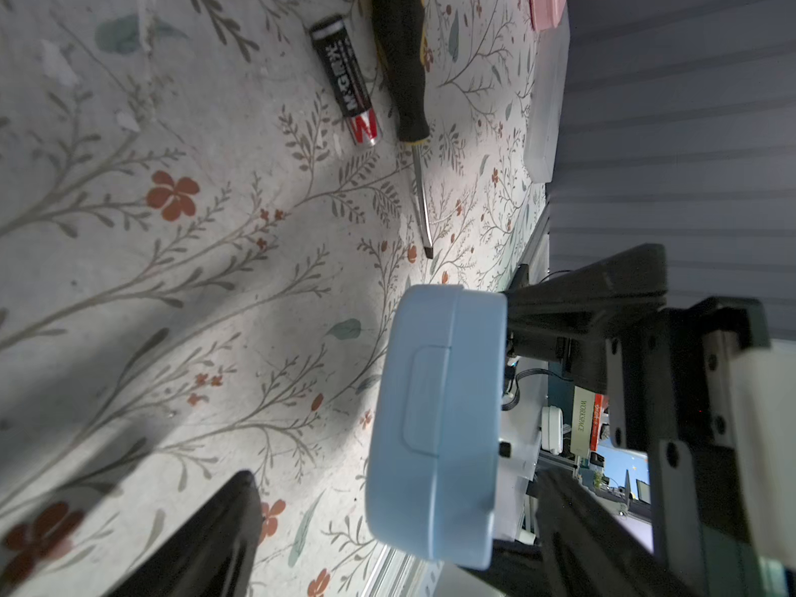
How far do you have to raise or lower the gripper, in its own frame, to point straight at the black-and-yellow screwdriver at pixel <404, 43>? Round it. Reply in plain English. For the arm to point straight at the black-and-yellow screwdriver at pixel <404, 43>, its up/down shift in the gripper frame is 11 centimeters up.
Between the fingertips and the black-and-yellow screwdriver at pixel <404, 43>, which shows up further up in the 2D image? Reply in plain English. In the 2D image, the black-and-yellow screwdriver at pixel <404, 43> appears further up.
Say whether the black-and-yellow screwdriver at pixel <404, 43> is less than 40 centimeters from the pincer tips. Yes
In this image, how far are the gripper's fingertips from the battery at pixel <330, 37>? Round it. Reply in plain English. The gap between the jaw tips and the battery at pixel <330, 37> is about 15 centimeters.
